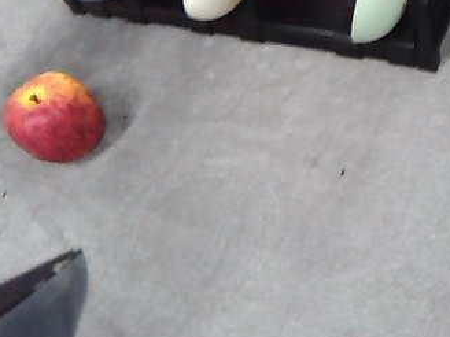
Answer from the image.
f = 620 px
So is the apple left of the fingers, or right of them?
1) right
2) left
Answer: 2
Compute the distance along the gripper's forward axis from the finger tips to the apple.
1) 103 mm
2) 155 mm
3) 356 mm
4) 235 mm
Answer: 3
